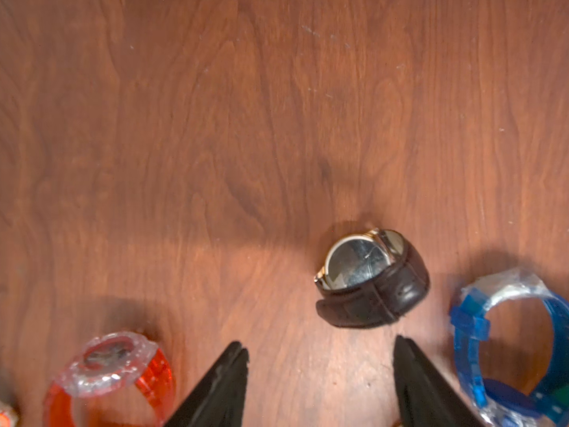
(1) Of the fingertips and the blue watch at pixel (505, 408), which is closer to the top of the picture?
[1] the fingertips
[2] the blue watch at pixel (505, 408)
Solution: 1
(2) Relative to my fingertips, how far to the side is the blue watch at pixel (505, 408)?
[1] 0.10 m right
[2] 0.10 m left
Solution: 1
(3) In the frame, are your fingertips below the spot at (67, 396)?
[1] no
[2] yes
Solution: 1
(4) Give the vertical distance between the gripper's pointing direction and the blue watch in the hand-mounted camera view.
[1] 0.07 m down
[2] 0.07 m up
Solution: 1
